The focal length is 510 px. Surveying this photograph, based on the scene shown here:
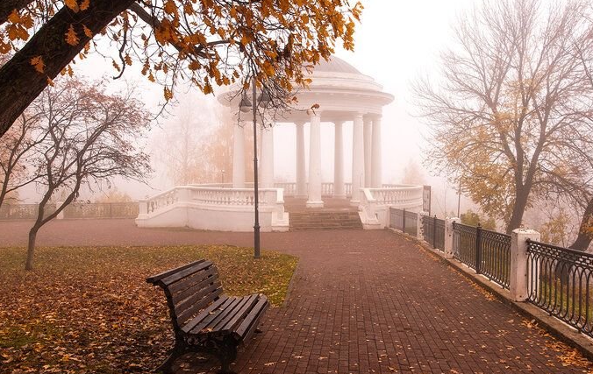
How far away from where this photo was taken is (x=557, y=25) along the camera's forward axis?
19.8m

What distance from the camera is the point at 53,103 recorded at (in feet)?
44.1

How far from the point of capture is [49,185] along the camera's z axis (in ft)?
42.9

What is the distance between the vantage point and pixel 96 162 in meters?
13.5

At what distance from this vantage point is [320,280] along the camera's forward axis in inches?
420

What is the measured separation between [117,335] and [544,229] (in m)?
22.9

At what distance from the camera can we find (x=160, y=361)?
5665 millimetres

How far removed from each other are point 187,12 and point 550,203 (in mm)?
22320

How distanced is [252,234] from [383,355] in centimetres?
1592

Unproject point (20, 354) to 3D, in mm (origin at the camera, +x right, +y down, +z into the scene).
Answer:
(-2896, 1765, 5668)

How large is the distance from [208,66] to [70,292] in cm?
549

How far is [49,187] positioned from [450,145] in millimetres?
15951

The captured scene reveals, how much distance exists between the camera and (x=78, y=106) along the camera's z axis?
13.1 metres

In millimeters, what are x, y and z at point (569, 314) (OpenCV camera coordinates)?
(3920, 1820, 7162)

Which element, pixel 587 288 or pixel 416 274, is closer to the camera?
pixel 587 288

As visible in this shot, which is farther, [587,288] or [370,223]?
[370,223]

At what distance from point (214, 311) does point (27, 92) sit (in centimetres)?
300

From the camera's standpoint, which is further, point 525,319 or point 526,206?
point 526,206

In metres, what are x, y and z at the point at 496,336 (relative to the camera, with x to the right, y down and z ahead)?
(2.59, 1.93, 6.51)

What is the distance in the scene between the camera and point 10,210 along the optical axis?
33.9m

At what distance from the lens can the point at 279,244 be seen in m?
17.6

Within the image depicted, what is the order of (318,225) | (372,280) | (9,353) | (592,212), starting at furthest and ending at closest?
(318,225)
(592,212)
(372,280)
(9,353)

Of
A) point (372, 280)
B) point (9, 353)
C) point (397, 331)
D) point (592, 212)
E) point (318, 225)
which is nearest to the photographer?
point (9, 353)
